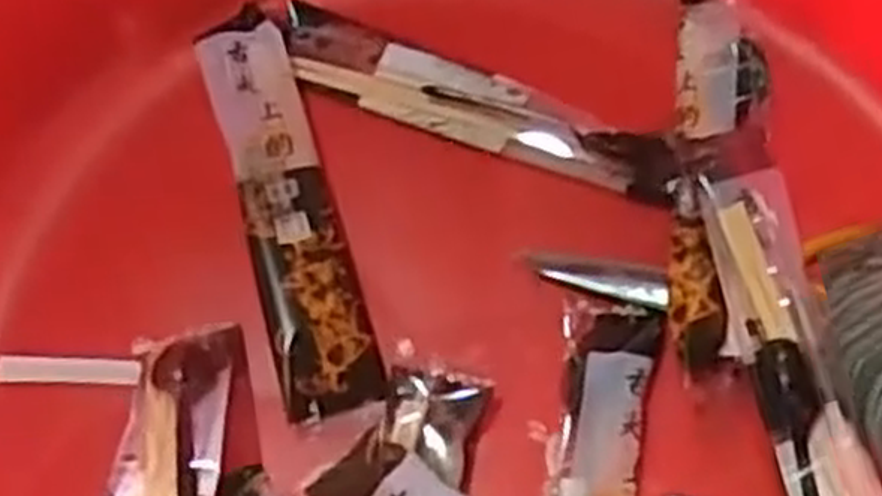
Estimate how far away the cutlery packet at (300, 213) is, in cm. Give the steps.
Edges: (240, 8), (342, 413)
Physical span ≈ 20.5 cm
Apparent span = √((342 − 240)² + (413 − 8)²) = 418 px
Focal length ≈ 1200 px
Depth = focal length × physical span ÷ apparent span = 1200 × 20.5 ÷ 418 = 58.9 cm
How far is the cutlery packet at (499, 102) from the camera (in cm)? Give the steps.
Edges: (284, 36), (670, 181)
Physical span ≈ 20.8 cm
Apparent span = √((670 − 284)² + (181 − 36)²) = 412 px
Depth = focal length × physical span ÷ apparent span = 1200 × 20.8 ÷ 412 = 60.6 cm
